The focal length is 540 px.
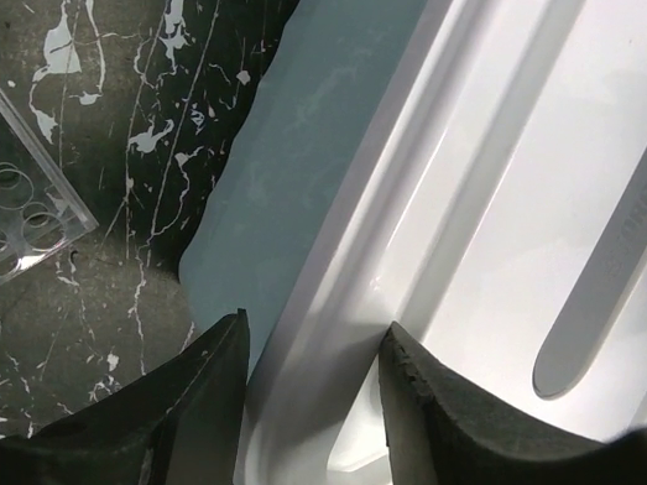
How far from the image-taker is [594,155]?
157 millimetres

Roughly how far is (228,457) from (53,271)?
16.6 centimetres

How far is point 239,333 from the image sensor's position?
0.127 metres

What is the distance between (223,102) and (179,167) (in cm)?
3.7

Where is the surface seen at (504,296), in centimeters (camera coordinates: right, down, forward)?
(5.2, 1.6, 15.4)

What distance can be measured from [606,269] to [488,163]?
7.6 centimetres

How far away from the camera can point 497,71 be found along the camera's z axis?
0.418 feet

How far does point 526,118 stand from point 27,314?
0.717 ft

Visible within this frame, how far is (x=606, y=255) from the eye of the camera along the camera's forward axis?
0.177 meters

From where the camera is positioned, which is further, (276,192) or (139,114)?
(139,114)

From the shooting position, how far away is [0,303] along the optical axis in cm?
22.9

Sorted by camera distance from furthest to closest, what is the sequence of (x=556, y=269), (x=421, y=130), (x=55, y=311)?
1. (x=55, y=311)
2. (x=556, y=269)
3. (x=421, y=130)

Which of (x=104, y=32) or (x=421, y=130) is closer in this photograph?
(x=421, y=130)

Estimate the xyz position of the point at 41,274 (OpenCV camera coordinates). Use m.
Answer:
(-0.125, 0.014, 0.234)

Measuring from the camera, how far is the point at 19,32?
0.206m

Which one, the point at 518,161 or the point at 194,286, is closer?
the point at 518,161

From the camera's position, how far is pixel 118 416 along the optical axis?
7.6 cm

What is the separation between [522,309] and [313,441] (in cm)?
7.4

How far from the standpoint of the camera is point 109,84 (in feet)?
0.747

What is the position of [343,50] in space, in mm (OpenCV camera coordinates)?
(7, -69, 193)

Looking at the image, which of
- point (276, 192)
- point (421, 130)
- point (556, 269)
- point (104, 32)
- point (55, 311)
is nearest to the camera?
point (421, 130)

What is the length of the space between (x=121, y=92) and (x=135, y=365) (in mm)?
134

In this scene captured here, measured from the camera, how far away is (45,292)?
0.779ft
